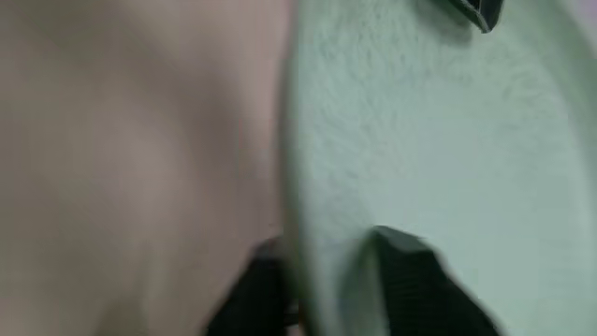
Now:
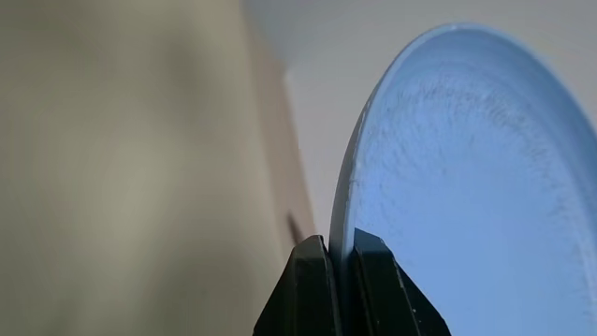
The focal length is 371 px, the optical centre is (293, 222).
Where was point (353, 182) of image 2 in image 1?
moved
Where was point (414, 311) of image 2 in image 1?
on the gripper
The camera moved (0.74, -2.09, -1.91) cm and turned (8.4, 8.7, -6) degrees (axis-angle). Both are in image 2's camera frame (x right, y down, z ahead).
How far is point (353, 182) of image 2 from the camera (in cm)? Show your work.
Same point in image 1: it moved, so can't triangulate
Depth by eye ≈ 8.7 cm
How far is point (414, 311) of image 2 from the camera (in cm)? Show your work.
Same point in image 1: it moves with the camera, so can't triangulate
Depth by eye ≈ 6.7 cm
